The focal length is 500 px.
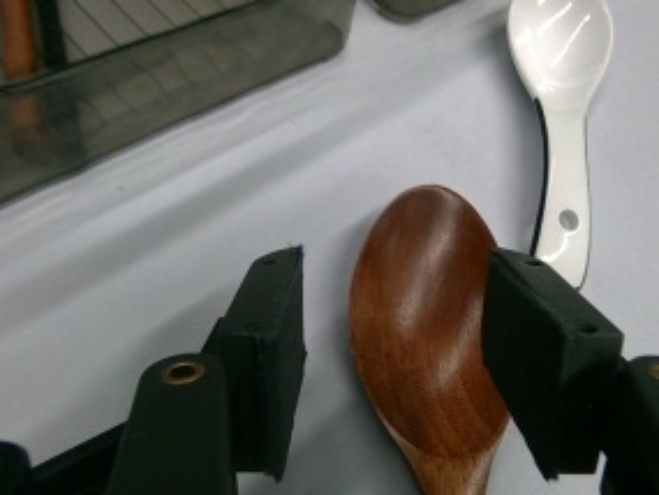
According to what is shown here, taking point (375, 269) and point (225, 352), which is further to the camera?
point (375, 269)

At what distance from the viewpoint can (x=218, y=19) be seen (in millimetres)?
130

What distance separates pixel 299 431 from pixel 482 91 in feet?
0.452

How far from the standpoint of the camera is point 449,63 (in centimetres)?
18.9

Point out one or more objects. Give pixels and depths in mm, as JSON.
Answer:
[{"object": "brown wooden spoon", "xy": [428, 327], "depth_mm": 98}]

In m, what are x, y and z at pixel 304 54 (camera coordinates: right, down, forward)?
(-0.008, -0.063, 0.166)

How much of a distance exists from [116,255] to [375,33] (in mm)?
127

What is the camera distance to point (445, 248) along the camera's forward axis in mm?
107

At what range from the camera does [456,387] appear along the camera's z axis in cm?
9.3

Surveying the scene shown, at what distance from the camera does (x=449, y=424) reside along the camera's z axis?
91mm

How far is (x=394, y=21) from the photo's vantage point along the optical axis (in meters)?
0.197

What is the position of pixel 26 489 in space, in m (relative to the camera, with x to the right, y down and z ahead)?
(-0.032, 0.026, 0.054)

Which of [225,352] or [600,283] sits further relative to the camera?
[600,283]

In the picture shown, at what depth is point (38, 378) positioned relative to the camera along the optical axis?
109 mm

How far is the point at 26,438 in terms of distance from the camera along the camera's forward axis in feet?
0.335

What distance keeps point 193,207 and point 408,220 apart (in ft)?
0.200

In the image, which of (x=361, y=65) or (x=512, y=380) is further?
(x=361, y=65)
